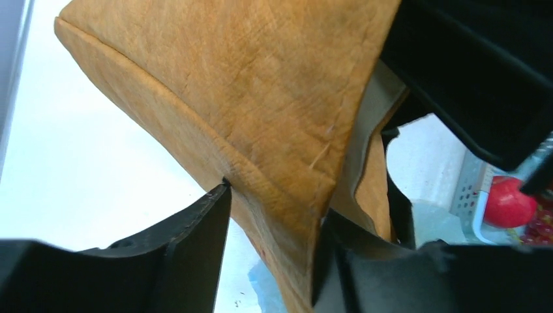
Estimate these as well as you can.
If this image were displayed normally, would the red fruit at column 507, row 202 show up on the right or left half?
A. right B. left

A

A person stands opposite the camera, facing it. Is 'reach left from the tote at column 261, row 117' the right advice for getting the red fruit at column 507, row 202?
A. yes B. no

A

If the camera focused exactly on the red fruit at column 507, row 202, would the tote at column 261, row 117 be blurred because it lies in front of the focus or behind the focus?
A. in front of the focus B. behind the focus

A

